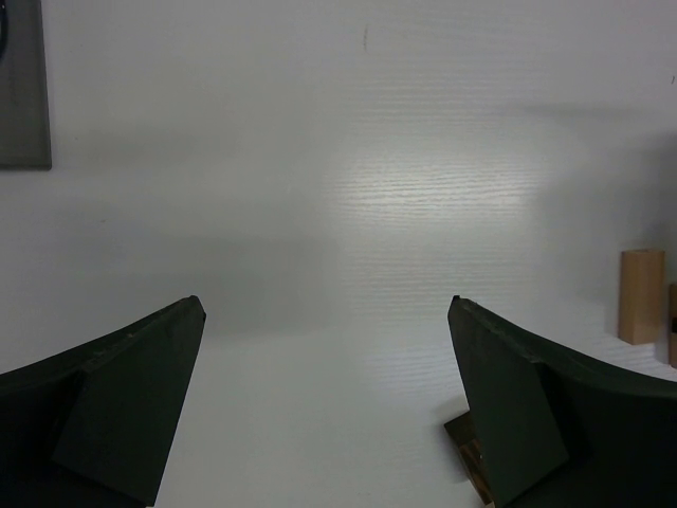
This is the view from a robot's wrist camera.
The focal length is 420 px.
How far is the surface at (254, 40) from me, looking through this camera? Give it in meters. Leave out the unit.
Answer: 0.266
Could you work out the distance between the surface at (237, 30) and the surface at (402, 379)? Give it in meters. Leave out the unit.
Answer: 0.272
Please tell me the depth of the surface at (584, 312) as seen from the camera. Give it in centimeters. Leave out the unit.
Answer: 33.1
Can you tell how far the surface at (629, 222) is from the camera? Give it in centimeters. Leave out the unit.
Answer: 32.3
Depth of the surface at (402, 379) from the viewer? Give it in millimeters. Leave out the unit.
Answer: 320
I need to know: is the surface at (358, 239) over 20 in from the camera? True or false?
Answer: false
